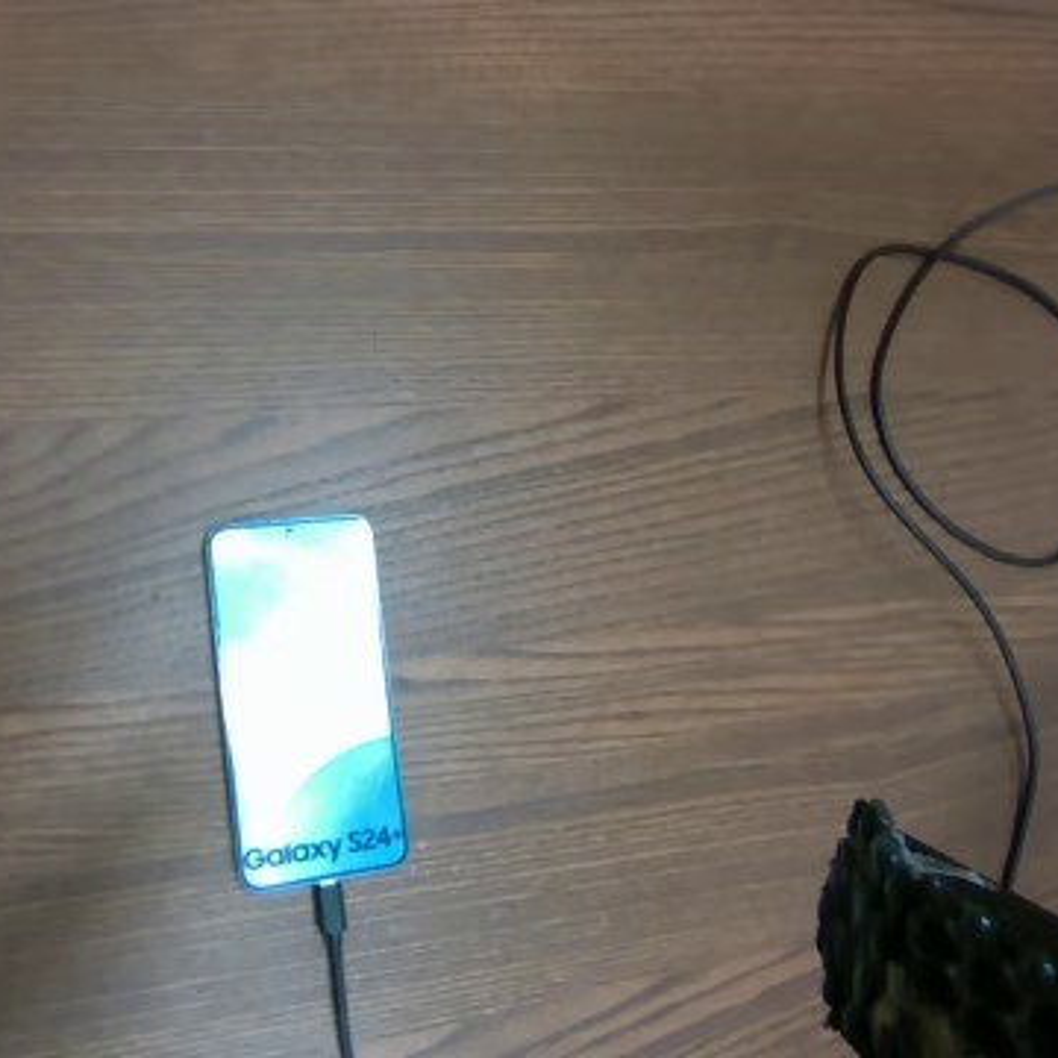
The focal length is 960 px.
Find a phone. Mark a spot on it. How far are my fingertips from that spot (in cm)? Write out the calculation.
Where the fingertips would meet: at (378, 868), depth ≈ 9.5 cm
Phone: at (304, 680), depth ≈ 42.4 cm
Forward = object depth − fingertip depth = 42.4 − 9.5 = 32.9 cm
Right of the fingertips ≈ -3.6 cm
Down from the fingertips ≈ 3.3 cm
Total distance = √(forward² + right² + down²) = √(32.9² + (-3.6)² + 3.3²) = 33.3 cm
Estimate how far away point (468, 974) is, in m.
0.43
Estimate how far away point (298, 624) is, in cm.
42.7
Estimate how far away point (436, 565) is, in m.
0.46
